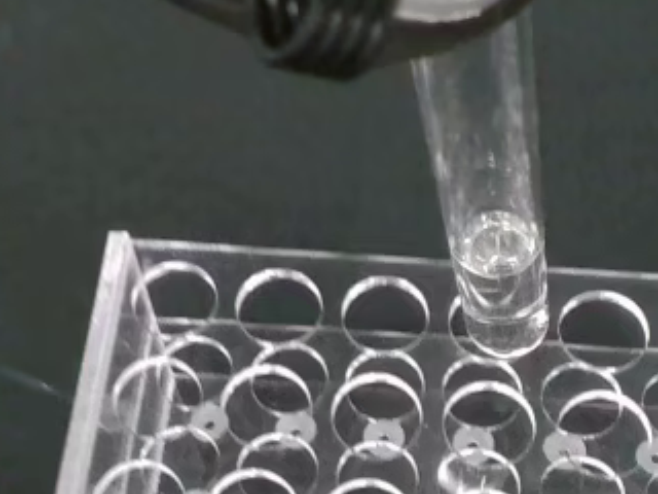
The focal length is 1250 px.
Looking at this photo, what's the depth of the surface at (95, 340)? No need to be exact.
roughly 28 centimeters

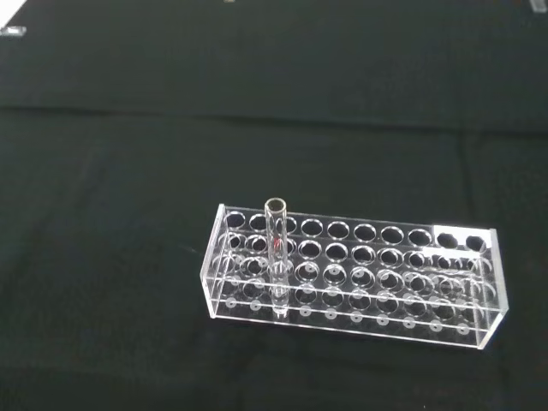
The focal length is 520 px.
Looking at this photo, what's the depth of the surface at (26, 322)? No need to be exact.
roughly 50 centimeters

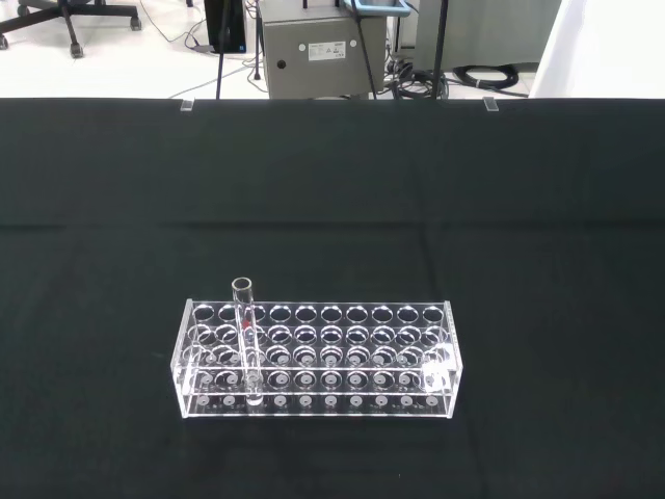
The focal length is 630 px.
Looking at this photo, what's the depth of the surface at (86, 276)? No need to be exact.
roughly 73 centimeters

